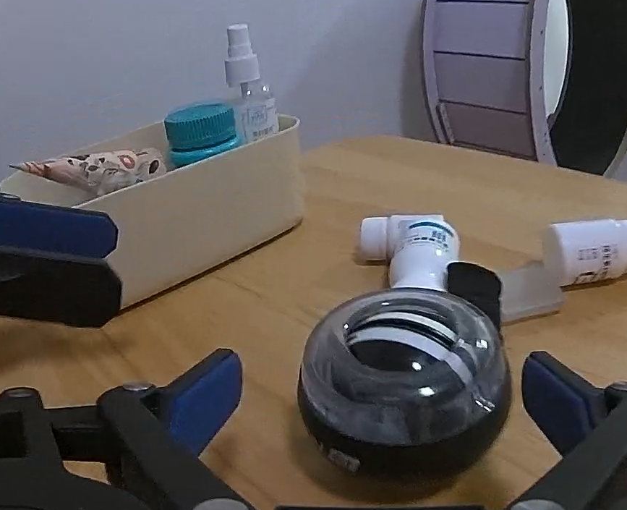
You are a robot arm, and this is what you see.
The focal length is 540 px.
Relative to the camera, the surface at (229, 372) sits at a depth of 137 mm.
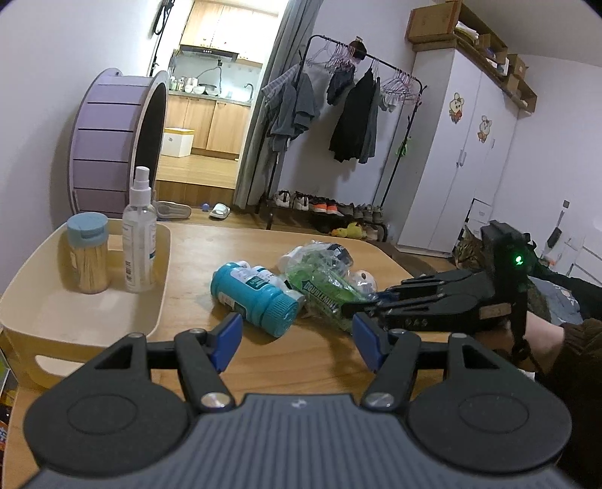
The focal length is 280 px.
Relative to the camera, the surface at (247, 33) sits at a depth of 2855 mm.
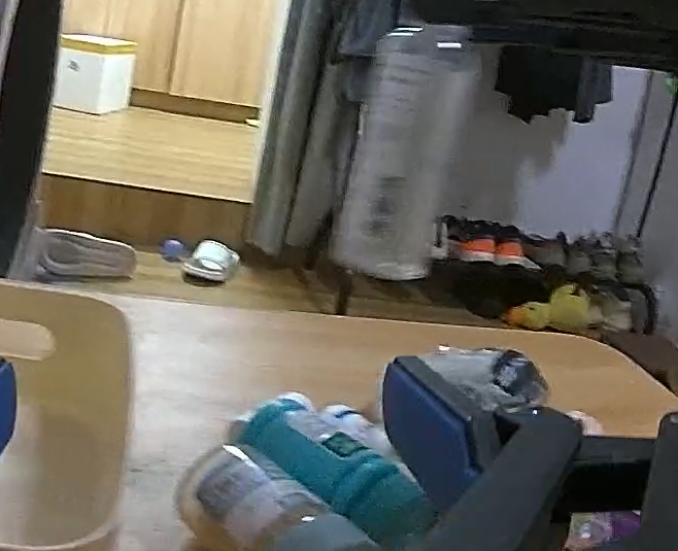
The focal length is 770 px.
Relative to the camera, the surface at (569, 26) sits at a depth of 231 mm.
